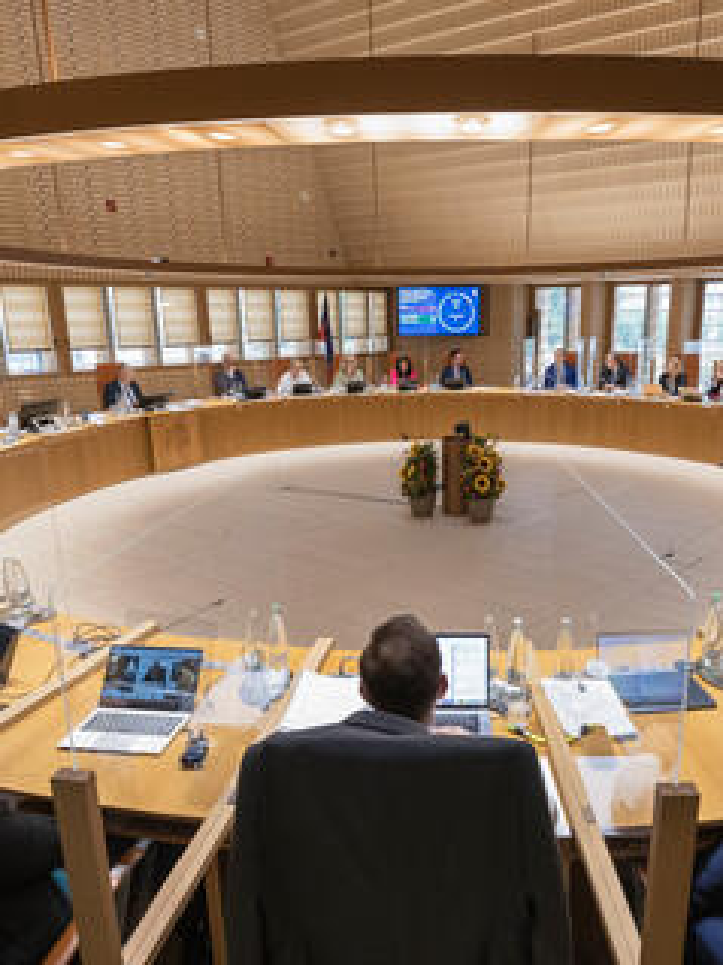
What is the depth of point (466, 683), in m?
2.20
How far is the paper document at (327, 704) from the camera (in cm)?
213.1
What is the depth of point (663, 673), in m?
2.02
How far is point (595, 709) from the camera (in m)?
2.06
